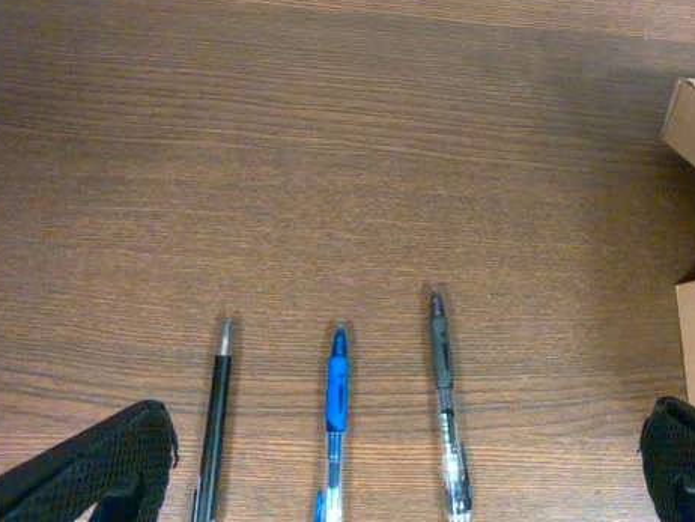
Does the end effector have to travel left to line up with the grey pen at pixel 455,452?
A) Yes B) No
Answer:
B
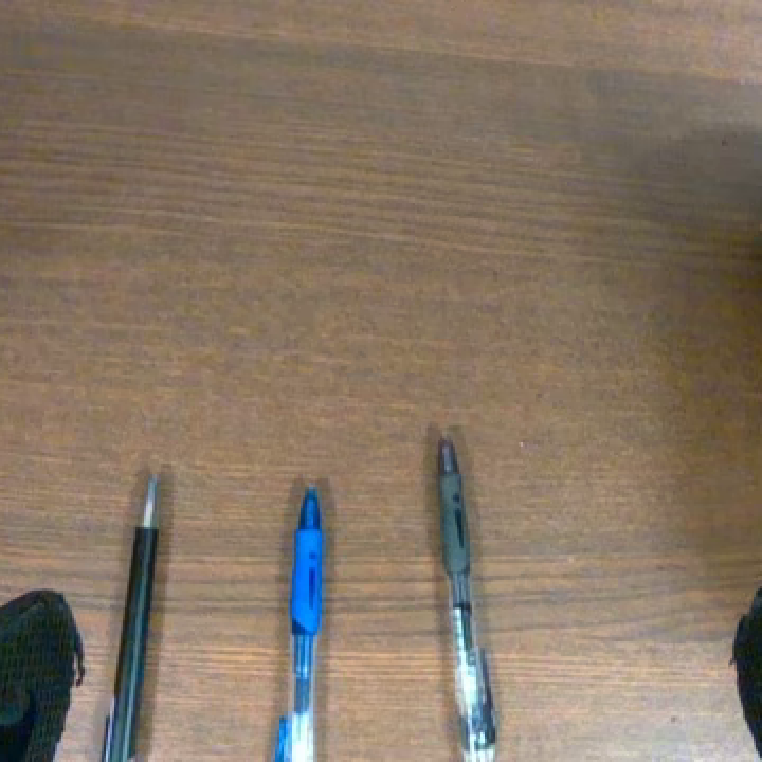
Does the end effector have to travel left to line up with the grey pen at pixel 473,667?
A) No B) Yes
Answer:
A
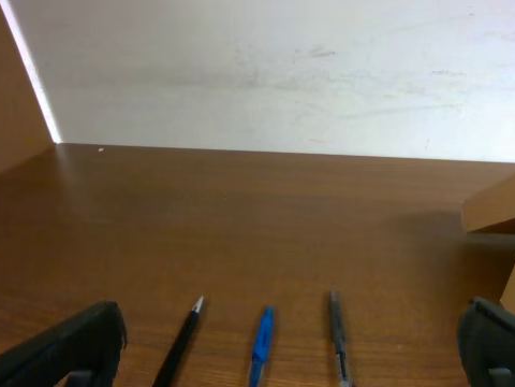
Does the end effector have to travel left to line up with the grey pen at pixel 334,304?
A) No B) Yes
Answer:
A
